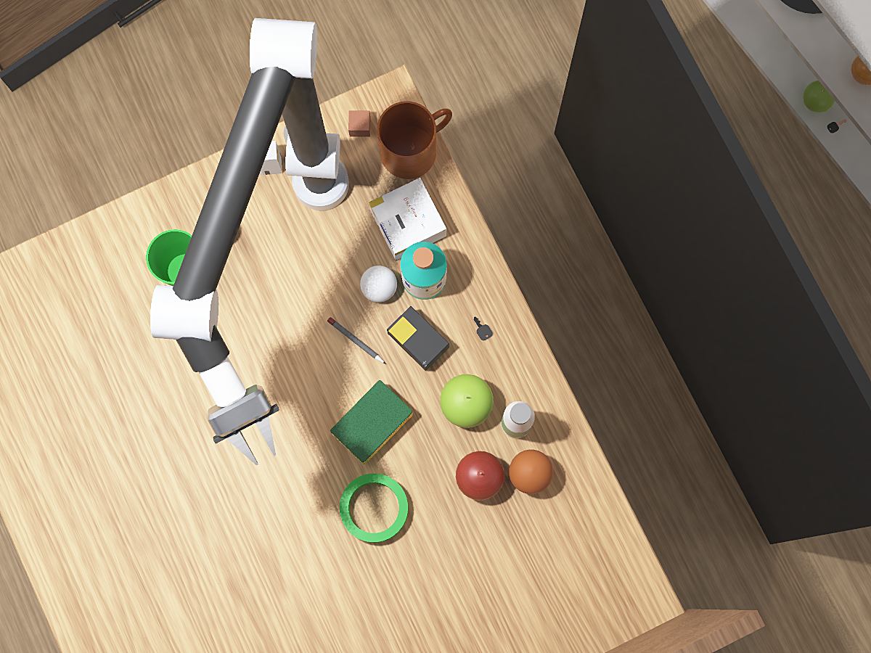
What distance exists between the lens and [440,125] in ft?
7.716

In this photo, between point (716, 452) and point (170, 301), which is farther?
point (716, 452)

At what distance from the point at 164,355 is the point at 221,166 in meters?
0.586

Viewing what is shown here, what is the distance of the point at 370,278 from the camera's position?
2.287 meters

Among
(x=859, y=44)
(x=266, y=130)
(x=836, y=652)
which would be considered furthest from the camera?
(x=836, y=652)

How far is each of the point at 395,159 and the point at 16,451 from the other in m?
0.732

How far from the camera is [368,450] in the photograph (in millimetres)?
2255

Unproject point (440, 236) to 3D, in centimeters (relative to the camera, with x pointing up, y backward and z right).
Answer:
(14.0, -233.7, 0.7)

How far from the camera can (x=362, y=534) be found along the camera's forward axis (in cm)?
224.7

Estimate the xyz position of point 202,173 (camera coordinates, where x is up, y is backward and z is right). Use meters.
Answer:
(0.242, -2.374, -0.368)

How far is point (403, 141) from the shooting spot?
237.8 centimetres

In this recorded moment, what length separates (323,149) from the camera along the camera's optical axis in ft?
7.028

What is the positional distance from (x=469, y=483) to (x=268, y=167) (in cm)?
58.3

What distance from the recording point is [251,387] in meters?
1.909

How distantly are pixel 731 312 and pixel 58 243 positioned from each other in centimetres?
113.1

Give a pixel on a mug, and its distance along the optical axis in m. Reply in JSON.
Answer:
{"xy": [409, 138], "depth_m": 2.379}

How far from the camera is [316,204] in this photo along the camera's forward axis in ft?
7.645

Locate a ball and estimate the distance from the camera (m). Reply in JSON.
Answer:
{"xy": [530, 471], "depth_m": 2.220}

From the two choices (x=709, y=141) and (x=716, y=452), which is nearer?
(x=709, y=141)
